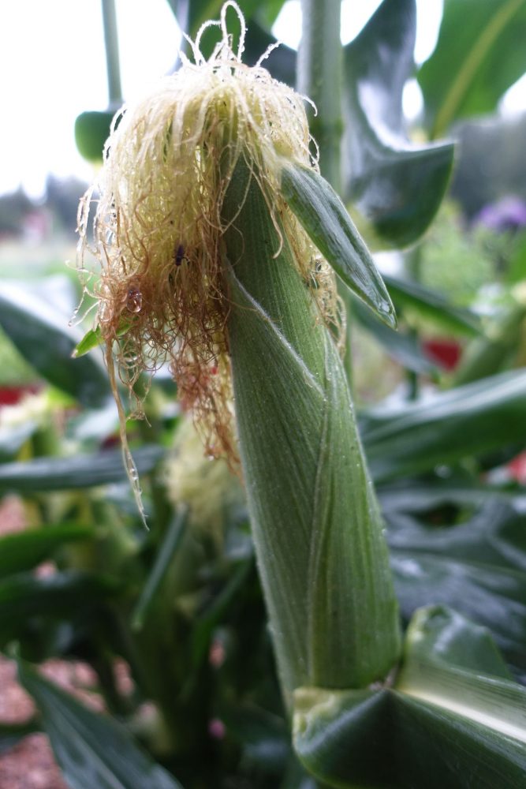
* **depth to the curved leaf located at <335, 235>:** 0.28 m
* **measured depth of the green husk:** 0.33 m
* **distance camera to the spot at pixel <180, 247>:** 0.32 m
* **depth at the spot at pixel <218, 302>:** 0.33 m
* **the spot at pixel <128, 315> range from camera:** 0.33 m
* **camera range to the spot at pixel <229, 137>:** 0.31 m
